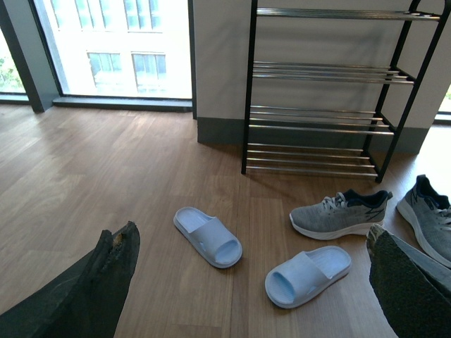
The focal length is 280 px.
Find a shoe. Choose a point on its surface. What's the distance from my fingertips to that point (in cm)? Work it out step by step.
Where the fingertips would meet: pixel (249, 232), depth ~ 10.2 cm
Shoe: pixel (347, 214), depth ~ 74.1 cm
Forward = object depth - fingertip depth = 74.1 - 10.2 = 63.9 cm
Right of the fingertips ~ 31.3 cm
Down from the fingertips ~ 8.8 cm
Straight-line distance = sqrt(forward**2 + right**2 + down**2) = sqrt(63.9**2 + 31.3**2 + 8.8**2) = 71.7 cm
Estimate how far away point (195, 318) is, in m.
0.585
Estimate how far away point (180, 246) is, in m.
0.745
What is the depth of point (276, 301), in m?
0.592
